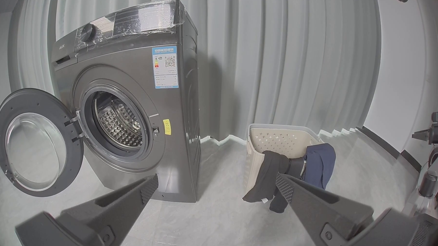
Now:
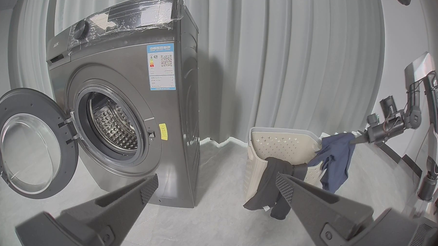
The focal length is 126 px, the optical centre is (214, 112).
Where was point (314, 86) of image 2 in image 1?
[311, 84]
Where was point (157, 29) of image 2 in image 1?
[161, 33]
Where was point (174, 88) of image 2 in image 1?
[177, 86]
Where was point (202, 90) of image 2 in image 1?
[202, 90]
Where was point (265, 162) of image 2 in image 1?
[263, 155]
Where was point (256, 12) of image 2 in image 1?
[253, 14]
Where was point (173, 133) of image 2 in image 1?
[176, 128]
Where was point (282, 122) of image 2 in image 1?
[280, 119]
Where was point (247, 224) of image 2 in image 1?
[248, 217]
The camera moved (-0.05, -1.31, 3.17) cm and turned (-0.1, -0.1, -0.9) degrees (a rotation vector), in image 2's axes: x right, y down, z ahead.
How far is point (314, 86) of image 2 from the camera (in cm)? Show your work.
Same point in image 1: (311, 84)
Lens distortion: too large to triangulate
Depth by eye ≈ 87.7 cm
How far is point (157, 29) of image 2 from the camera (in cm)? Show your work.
Same point in image 1: (161, 33)
Lens distortion: too large to triangulate
Depth by eye ≈ 23.4 cm
